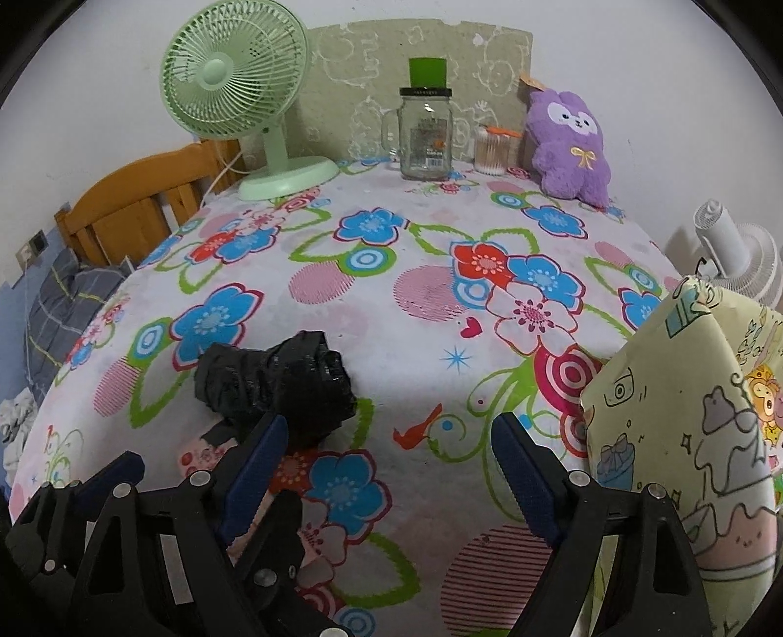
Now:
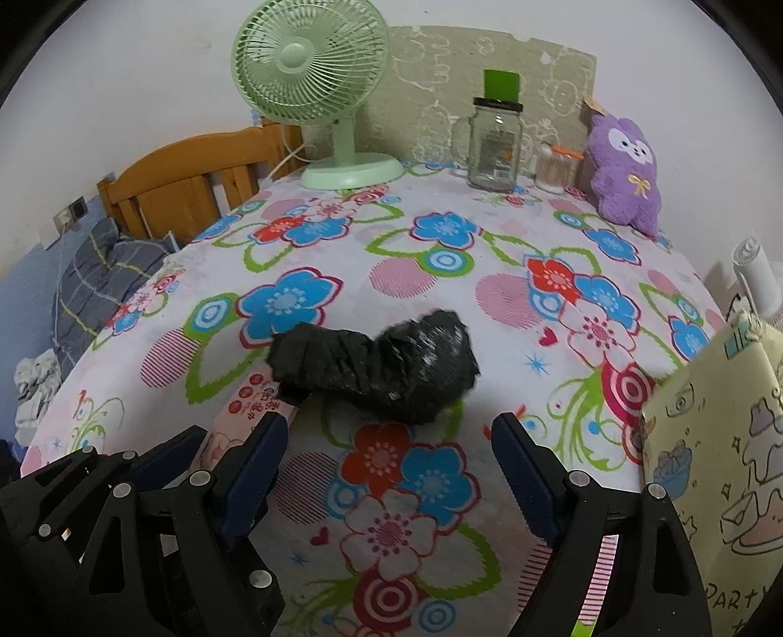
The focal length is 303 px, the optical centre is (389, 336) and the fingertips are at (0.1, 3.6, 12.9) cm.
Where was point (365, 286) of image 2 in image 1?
[284, 296]
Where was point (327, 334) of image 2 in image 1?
[231, 354]
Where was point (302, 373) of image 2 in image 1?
[206, 396]
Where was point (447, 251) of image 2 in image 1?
[369, 249]
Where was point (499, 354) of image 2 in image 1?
[415, 351]
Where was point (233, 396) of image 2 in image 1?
[167, 418]
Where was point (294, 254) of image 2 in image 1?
[223, 271]
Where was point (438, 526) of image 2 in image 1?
[347, 535]
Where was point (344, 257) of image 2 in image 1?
[268, 269]
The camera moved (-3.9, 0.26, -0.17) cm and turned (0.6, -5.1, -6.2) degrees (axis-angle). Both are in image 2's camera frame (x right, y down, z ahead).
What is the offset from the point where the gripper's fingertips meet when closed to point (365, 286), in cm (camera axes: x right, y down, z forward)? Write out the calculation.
Same point in image 1: (284, 296)
Lens distortion: too large to triangulate
Estimated depth ≈ 23.3 cm
Right of the camera = (x - centre x) × depth / focal length = (365 - 389) × 23.3 / 303 = -1.8 cm
Down from the camera = (y - centre y) × depth / focal length = (286 - 336) × 23.3 / 303 = -3.8 cm
Offset = (right, down, depth) - fingertips = (-1.8, -3.8, 23.3) - (0.1, 3.6, 12.9) = (-1.9, -7.4, 10.4) cm
Would closing now pinch that exact spot? no
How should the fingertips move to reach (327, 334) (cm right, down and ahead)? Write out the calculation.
Same point in image 1: (231, 354)
Lens distortion: too large to triangulate
Estimated depth ≈ 15.8 cm
Right of the camera = (x - centre x) × depth / focal length = (327 - 389) × 15.8 / 303 = -3.2 cm
Down from the camera = (y - centre y) × depth / focal length = (334 - 336) × 15.8 / 303 = -0.1 cm
Offset = (right, down, depth) - fingertips = (-3.2, -0.1, 15.8) - (0.1, 3.6, 12.9) = (-3.3, -3.7, 2.9) cm
Would closing now pinch that exact spot? no
